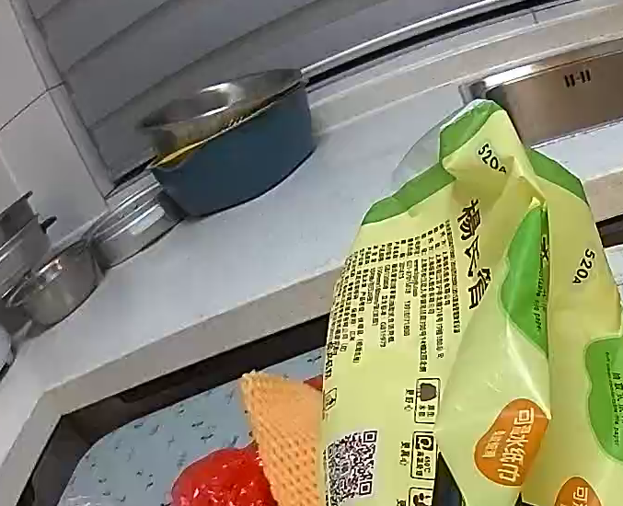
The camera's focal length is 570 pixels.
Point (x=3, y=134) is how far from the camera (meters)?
1.125 m.
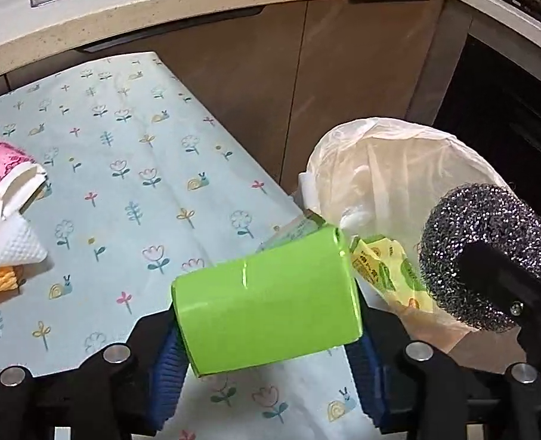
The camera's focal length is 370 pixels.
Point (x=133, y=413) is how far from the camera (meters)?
0.065 m.
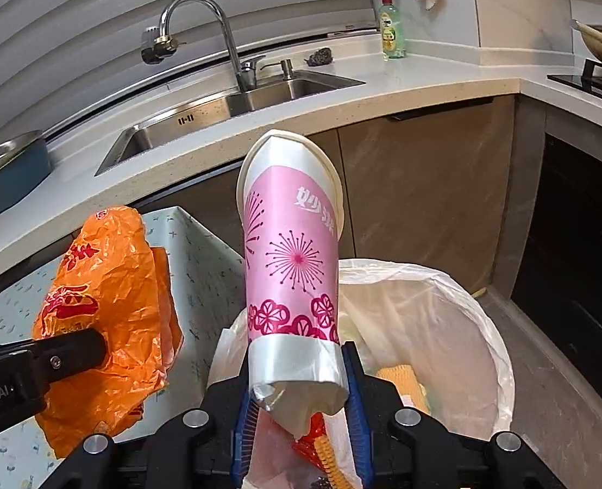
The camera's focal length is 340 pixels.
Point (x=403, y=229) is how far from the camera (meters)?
0.757 m.
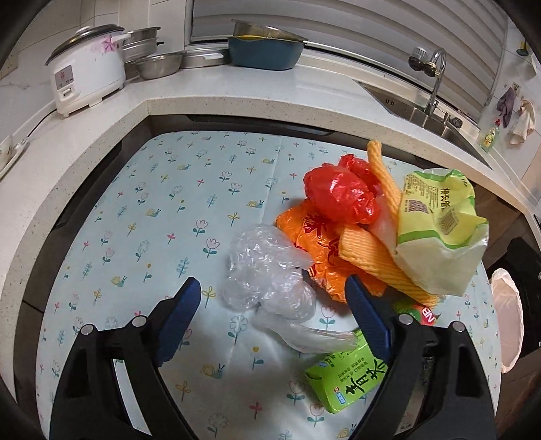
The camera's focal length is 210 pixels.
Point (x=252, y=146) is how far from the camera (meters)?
0.348 m.
